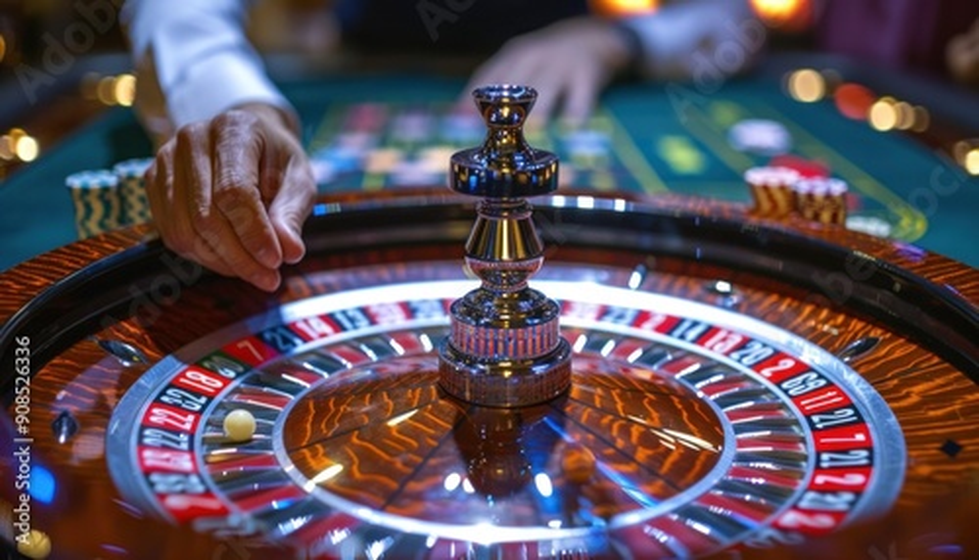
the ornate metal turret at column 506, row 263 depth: 105cm.
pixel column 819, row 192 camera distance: 139cm.
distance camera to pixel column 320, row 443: 98cm.
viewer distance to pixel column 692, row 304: 119cm.
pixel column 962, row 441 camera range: 96cm.
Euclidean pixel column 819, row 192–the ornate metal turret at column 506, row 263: 42cm.
